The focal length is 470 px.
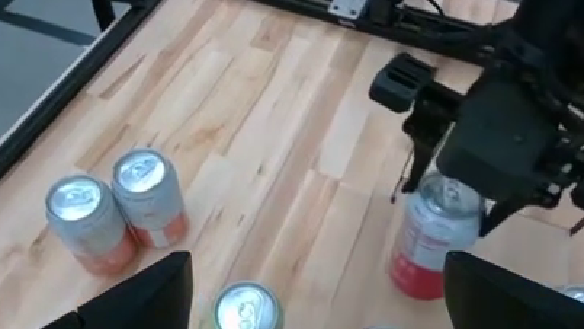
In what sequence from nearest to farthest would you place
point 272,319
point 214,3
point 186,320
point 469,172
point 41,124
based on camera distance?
point 186,320 < point 469,172 < point 272,319 < point 41,124 < point 214,3

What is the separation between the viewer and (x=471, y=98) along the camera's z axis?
0.960ft

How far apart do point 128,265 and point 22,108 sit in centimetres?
148.3

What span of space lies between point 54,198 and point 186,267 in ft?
1.29

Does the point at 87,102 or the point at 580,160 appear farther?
the point at 87,102

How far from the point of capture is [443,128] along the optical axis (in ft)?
1.18

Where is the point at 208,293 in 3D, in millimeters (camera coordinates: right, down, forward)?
(-93, 143, 514)

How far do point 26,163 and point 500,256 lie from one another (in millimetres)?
596

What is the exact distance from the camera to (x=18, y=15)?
80.43 inches

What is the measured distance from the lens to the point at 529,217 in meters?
0.57

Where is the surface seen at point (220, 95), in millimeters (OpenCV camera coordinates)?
(-108, -102, 704)

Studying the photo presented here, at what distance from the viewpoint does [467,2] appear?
87.7cm

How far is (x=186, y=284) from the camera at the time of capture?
0.10 m

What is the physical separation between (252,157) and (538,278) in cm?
37.2

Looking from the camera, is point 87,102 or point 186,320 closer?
point 186,320

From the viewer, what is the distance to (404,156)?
2.154ft

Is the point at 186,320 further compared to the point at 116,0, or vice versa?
the point at 116,0

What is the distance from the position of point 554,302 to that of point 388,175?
0.56m

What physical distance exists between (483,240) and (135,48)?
58.2cm

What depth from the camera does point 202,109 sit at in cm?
68.5

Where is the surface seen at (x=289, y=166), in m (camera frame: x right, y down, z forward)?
(-0.004, 0.004, 0.632)

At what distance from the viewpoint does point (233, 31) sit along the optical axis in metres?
0.80

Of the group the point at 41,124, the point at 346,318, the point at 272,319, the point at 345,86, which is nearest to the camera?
the point at 272,319
